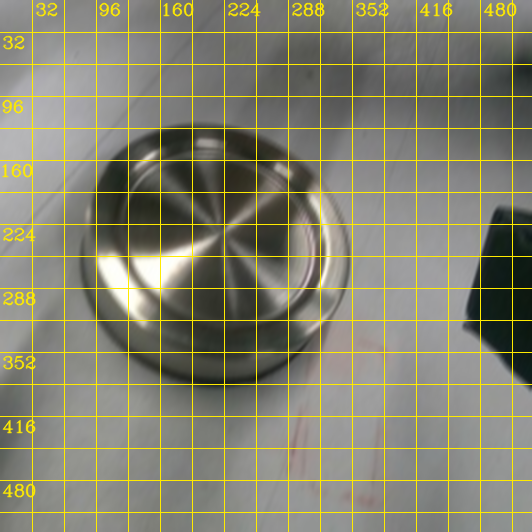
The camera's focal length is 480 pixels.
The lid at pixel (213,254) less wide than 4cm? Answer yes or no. no
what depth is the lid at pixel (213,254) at 12.5cm
